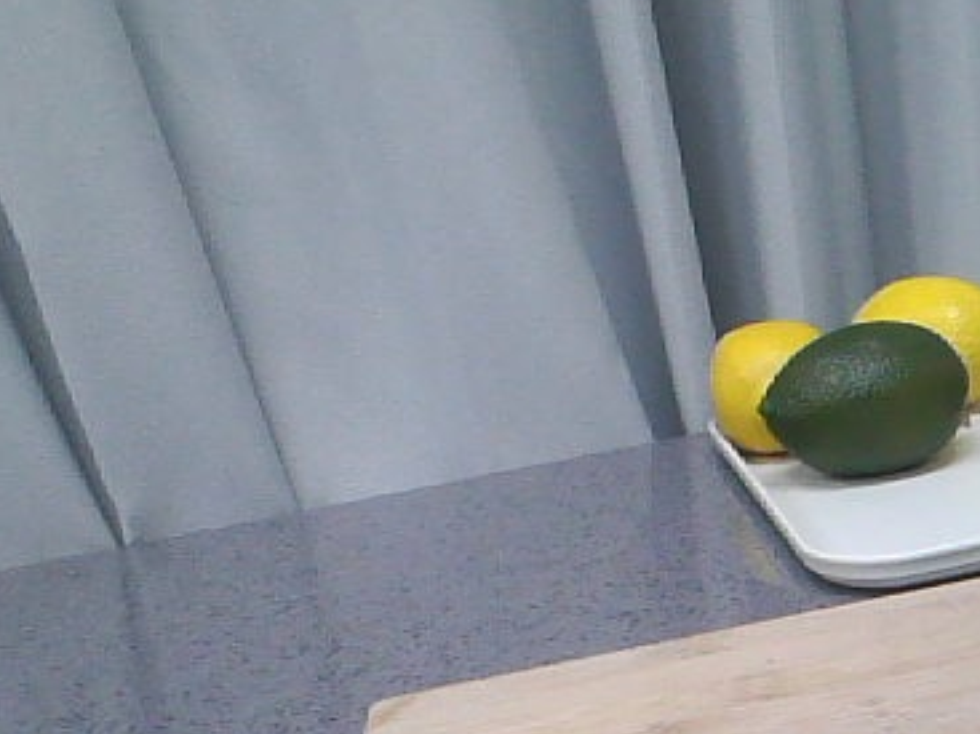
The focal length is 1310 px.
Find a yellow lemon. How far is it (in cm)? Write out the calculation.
Pixel: (751, 353)
Edges: (735, 443), (774, 321)
Size in pixels = √((774 - 735)² + (443 - 321)²) = 128 px
Actual size ≈ 5.9 cm
Distance = focal length · actual size / size in pixels = 1310 · 5.9 / 128 = 60.4 cm
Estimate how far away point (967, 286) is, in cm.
61.7
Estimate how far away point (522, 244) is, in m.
0.655
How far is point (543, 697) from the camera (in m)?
0.365
